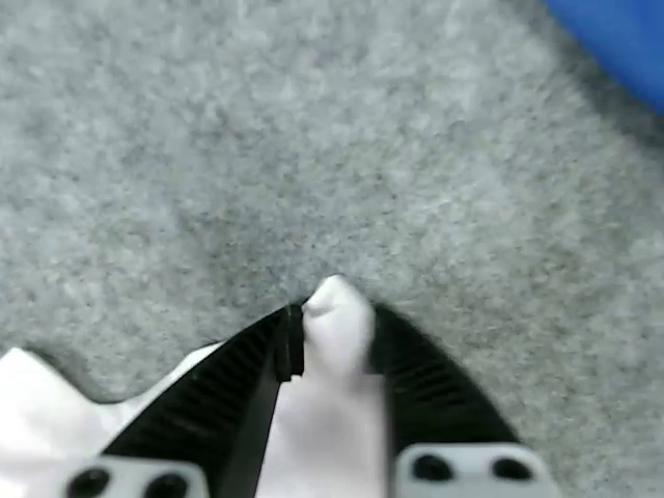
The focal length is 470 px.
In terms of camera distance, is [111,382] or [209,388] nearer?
[209,388]

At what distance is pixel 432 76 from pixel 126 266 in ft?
0.306

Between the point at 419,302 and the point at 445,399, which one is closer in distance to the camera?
the point at 445,399

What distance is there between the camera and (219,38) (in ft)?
0.335

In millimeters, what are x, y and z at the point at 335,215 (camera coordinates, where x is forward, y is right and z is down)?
(122, 4, -7)

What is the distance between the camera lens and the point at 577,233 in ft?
0.403

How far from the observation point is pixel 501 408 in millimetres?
151

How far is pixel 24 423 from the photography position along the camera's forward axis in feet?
0.479

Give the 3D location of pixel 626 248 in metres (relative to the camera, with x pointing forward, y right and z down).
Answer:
(0.124, 0.080, 0.001)

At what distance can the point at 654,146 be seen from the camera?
0.372 feet

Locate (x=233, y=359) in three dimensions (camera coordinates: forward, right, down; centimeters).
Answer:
(10.7, -1.9, 2.6)

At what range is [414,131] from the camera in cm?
11.1

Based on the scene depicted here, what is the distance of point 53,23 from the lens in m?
0.100

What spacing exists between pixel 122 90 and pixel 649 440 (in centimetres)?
19.0

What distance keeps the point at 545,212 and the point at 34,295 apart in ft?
0.465

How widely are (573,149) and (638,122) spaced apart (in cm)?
1.6

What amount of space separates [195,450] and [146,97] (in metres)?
0.076

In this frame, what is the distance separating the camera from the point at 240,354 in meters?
0.109

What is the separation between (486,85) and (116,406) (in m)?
0.143

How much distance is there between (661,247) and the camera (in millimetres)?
124
